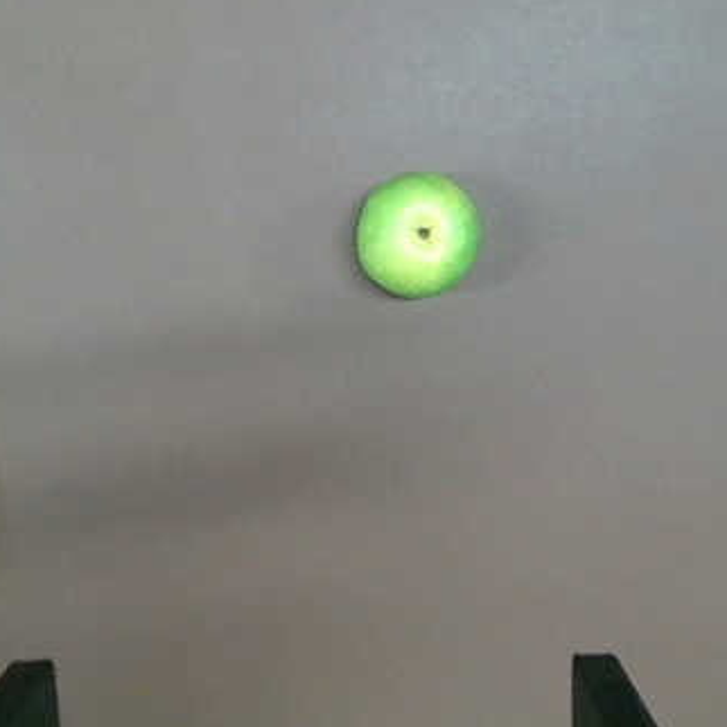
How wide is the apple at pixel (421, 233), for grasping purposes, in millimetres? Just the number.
77

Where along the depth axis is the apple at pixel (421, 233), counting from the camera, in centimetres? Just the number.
54.0

